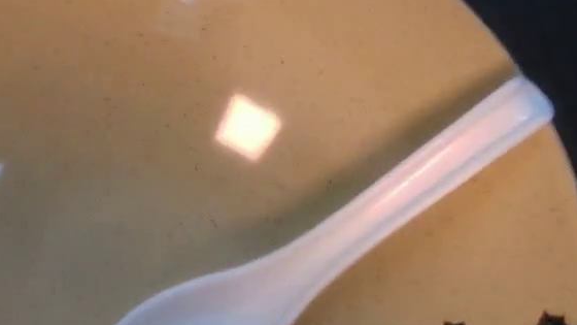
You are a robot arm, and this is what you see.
**Question:** Along the viewing direction, how far away is the point at (x=293, y=198)?
a. 30.5 cm
b. 21.3 cm
**Answer:** a

**Question:** In this picture, how far from the camera is the point at (x=34, y=318)?
a. 28.0 cm
b. 56.0 cm
c. 14.0 cm
**Answer:** a

**Question:** Estimate the camera's range to the point at (x=0, y=267).
a. 17.0 cm
b. 45.1 cm
c. 27.7 cm
**Answer:** c

